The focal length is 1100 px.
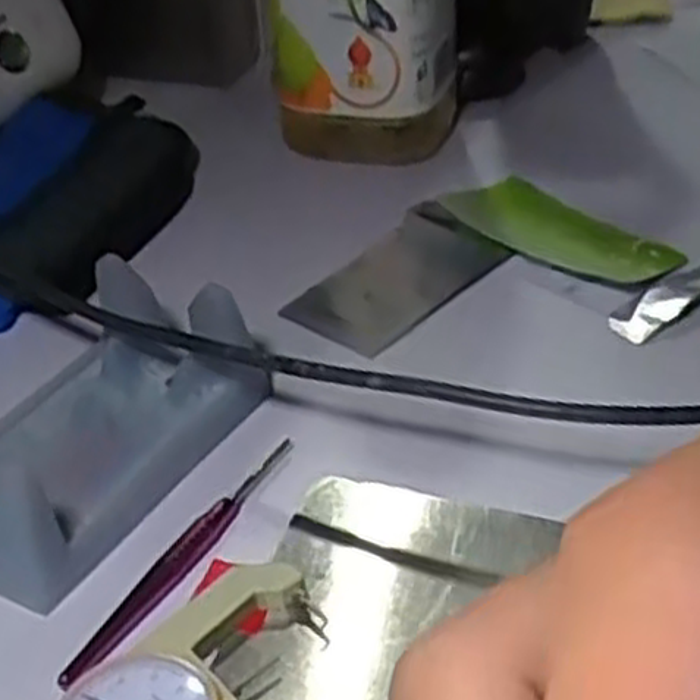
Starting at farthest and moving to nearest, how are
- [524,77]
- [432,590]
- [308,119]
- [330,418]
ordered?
[524,77] > [308,119] > [330,418] > [432,590]

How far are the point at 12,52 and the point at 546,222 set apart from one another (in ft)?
0.803

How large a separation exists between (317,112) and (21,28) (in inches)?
5.42

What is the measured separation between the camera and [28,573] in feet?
0.916

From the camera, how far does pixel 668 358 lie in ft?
1.205

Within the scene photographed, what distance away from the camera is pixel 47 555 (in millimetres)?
282

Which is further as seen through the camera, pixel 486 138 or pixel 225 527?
pixel 486 138

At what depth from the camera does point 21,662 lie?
0.273 metres

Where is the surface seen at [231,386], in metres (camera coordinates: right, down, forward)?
(-0.037, 0.011, 0.342)

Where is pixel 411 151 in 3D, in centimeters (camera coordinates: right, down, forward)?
(2.7, -8.6, 48.4)

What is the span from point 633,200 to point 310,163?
5.88 inches

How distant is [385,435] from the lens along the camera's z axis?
1.116 ft

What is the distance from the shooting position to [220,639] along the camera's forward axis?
0.273 meters

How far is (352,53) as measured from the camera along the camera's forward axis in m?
0.458

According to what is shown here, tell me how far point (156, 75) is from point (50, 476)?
309 mm

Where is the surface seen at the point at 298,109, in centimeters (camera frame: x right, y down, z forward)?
(-2.2, -10.5, 48.6)

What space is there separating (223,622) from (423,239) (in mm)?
203

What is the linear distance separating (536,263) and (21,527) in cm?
21.0

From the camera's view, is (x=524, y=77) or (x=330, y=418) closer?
(x=330, y=418)

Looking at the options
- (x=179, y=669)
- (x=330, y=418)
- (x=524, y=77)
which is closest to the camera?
(x=179, y=669)

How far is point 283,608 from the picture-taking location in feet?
0.914

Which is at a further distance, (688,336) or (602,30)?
(602,30)

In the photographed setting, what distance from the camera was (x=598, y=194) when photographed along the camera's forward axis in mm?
449
